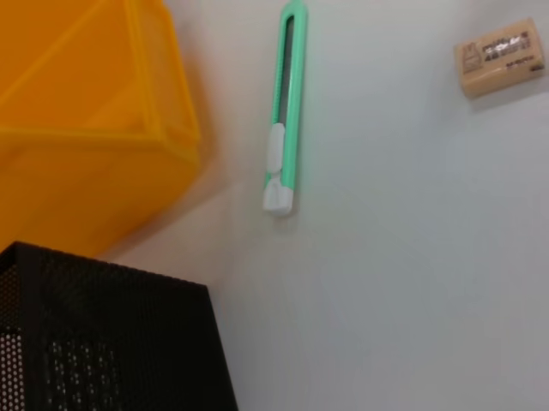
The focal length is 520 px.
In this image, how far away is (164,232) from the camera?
315mm

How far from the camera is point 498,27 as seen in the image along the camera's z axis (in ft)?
0.75

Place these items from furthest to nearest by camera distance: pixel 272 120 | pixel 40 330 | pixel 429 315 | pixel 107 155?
pixel 272 120 → pixel 107 155 → pixel 429 315 → pixel 40 330

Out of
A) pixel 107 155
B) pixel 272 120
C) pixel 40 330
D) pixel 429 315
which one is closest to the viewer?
pixel 40 330

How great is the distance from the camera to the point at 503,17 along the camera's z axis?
229mm

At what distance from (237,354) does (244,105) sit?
14.1cm

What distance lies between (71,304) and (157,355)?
0.146 ft

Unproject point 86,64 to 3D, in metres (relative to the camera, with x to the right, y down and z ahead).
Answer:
(-0.120, -0.094, 0.346)

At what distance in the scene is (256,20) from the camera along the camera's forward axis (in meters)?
0.32

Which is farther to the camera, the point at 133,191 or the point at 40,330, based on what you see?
the point at 133,191

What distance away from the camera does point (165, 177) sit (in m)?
0.28

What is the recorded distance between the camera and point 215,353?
25.6cm

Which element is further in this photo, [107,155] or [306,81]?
[306,81]

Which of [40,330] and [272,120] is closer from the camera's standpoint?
[40,330]

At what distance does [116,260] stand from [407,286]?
192 mm

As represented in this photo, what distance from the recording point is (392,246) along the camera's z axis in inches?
8.97

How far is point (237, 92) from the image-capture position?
0.31m

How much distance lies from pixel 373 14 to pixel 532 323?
0.552 feet

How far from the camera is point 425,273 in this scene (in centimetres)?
21.6

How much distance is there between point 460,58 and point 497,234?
0.251 ft

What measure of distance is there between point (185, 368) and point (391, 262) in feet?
0.34

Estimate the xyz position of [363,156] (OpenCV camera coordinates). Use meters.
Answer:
(0.045, -0.025, 0.250)

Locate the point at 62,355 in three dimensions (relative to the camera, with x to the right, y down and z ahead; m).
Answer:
(-0.073, 0.053, 0.187)
